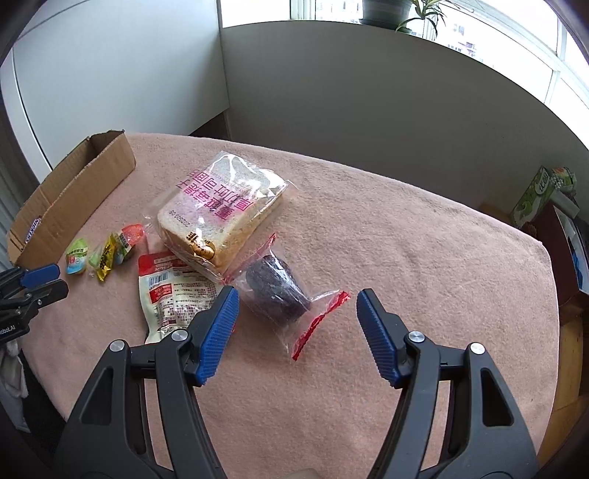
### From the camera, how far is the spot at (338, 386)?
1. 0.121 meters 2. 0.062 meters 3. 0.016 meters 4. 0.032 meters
1

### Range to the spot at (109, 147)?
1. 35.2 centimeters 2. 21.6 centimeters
2

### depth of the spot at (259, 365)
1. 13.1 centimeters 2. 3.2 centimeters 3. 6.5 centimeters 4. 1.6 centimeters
1

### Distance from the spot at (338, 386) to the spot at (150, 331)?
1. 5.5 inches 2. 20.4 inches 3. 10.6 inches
1

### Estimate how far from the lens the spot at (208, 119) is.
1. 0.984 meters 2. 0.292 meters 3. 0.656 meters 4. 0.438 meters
3

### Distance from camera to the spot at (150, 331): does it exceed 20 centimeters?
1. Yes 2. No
2

